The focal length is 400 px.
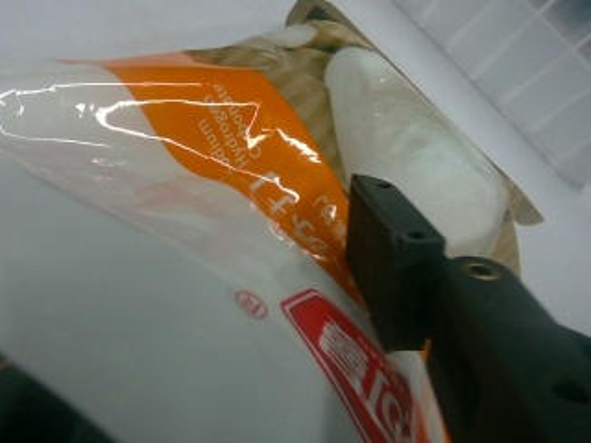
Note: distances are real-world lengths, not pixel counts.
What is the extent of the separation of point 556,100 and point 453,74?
0.061 m

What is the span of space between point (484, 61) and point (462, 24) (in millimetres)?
27

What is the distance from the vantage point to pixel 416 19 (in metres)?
0.271

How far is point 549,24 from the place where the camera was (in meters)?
0.230

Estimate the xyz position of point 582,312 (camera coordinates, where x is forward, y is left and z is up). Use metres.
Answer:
(0.210, -0.144, -0.046)

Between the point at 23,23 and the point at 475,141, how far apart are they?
0.229 metres

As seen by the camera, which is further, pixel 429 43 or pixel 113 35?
pixel 429 43

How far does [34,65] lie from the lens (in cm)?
11.1

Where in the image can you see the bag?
(154, 185)

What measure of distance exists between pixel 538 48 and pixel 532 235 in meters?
0.109

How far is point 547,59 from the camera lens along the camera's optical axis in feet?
0.786

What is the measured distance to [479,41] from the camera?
0.838 ft

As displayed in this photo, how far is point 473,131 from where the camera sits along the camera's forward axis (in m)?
0.246

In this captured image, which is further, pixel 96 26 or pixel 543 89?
pixel 543 89

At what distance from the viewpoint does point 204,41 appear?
0.545ft

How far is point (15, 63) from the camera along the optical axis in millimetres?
115

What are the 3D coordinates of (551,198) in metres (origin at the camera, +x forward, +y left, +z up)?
(0.257, -0.157, 0.014)

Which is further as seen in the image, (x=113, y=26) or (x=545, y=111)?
(x=545, y=111)
